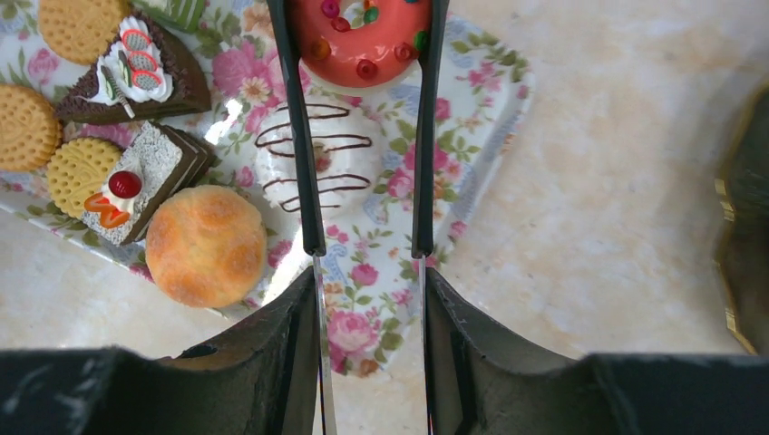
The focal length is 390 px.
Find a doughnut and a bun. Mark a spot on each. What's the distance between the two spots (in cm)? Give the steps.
Doughnut: at (359, 59), depth ≈ 16.1 cm
Bun: at (207, 235), depth ≈ 20.0 cm
Difference across the image ≈ 10.9 cm
Depth difference = 20.0 - 16.1 = 3.9 cm
Straight-line distance = sqrt(difference across the image^2 + depth difference^2) = sqrt(10.9^2 + 3.9^2) = 11.6 cm
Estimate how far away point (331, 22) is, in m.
0.156
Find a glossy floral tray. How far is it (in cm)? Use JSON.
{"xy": [487, 79], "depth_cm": 23.6}
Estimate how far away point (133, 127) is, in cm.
23.0
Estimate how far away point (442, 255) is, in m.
0.230
